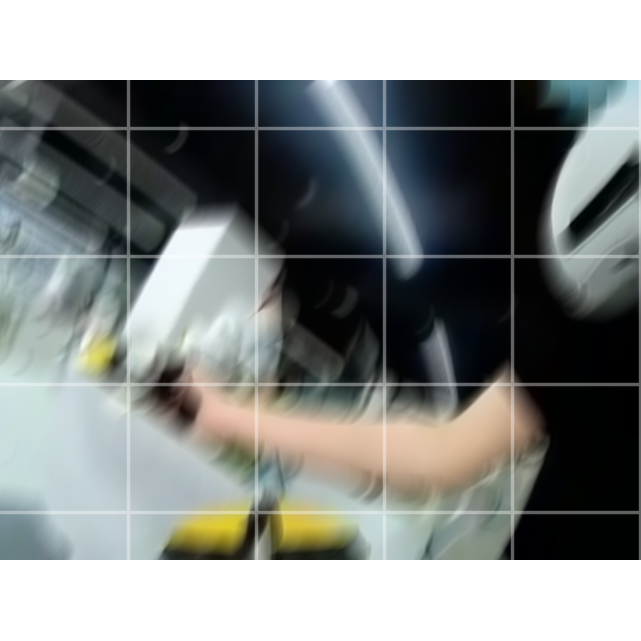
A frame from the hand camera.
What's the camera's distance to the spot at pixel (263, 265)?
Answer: About 13 feet.
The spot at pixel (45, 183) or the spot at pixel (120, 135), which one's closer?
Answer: The spot at pixel (120, 135).
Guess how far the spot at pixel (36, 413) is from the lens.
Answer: About 2 feet.
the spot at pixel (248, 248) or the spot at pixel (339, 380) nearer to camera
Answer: The spot at pixel (339, 380).
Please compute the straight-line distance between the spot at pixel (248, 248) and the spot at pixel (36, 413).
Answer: About 11 feet.
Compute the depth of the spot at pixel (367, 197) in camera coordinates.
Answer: About 9 feet.
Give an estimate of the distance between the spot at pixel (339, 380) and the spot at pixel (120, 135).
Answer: About 11 feet.
